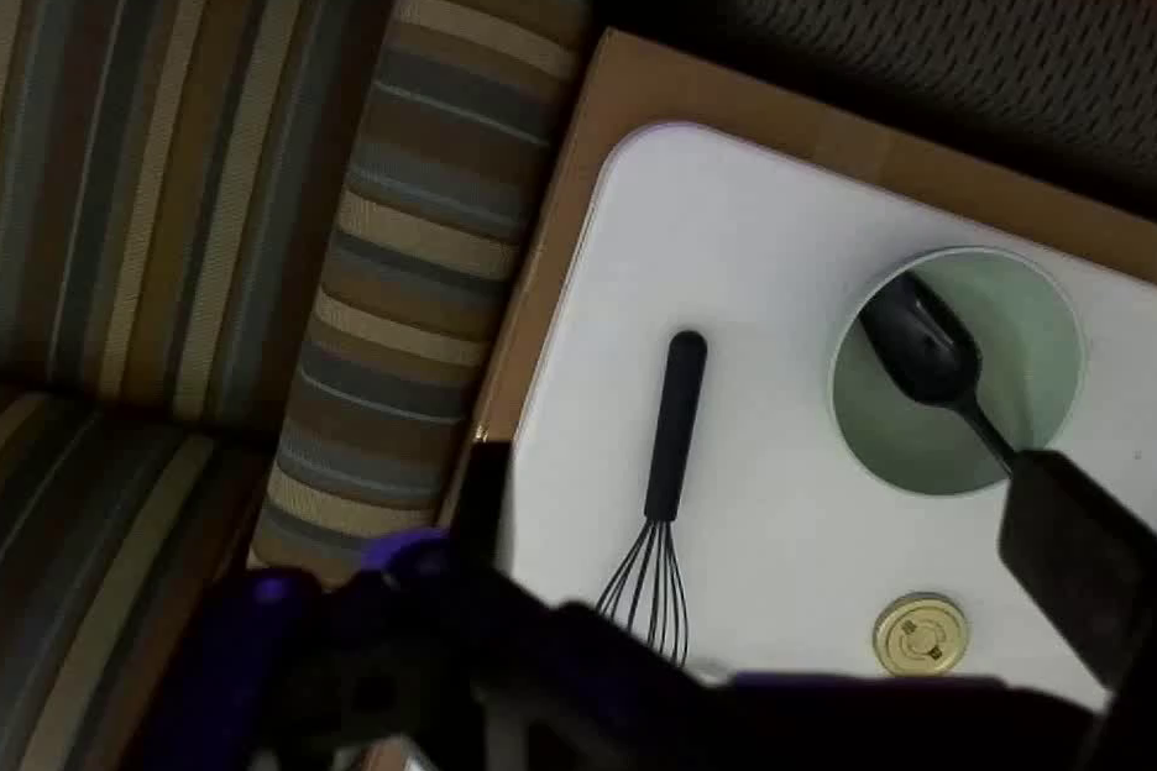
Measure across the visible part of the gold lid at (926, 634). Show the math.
Real span ≈ 6.7 cm
Endpoints: (874, 634), (968, 634)
Span in pixels = 968 - 874 = 94 px
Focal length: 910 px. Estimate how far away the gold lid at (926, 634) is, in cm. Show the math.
Distance from the camera = focal length × real span / span in pixels = 910 × 6.7 / 94 = 64.9 cm
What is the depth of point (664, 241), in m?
0.559
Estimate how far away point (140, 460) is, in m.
0.754
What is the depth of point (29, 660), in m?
0.637
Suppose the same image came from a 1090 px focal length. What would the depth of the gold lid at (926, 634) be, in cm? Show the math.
Distance from the camera = focal length × real span / span in pixels = 1090 × 6.7 / 94 = 77.7 cm
